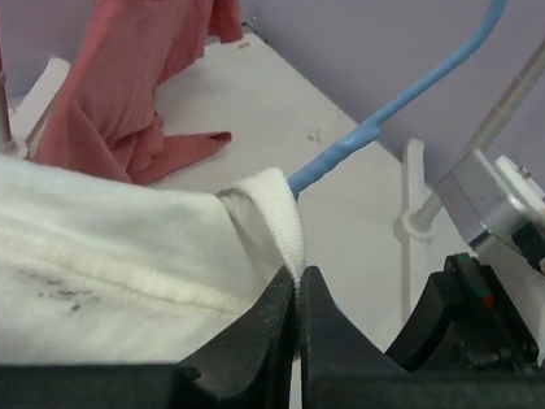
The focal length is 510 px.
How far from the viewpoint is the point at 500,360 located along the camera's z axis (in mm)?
188

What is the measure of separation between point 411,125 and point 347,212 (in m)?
0.226

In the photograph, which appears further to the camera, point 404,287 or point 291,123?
point 291,123

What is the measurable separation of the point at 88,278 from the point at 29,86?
647 millimetres

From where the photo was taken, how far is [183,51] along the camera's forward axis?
668mm

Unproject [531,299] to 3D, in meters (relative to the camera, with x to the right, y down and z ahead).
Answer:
(0.101, 0.037, 0.187)

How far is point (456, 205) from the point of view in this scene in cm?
18.6

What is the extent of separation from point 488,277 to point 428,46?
64.8 centimetres

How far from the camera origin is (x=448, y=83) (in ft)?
2.557

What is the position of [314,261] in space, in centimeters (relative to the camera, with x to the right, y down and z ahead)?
(5.8, 7.7, 67.9)

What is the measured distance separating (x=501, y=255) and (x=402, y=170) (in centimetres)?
67.5

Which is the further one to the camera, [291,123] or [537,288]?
[291,123]

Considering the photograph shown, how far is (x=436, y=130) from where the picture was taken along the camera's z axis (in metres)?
0.829

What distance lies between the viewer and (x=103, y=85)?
0.380 metres

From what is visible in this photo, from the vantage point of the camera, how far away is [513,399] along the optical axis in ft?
0.110

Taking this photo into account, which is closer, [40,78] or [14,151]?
[14,151]

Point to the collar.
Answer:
(277, 229)

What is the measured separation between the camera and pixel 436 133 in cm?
83.1
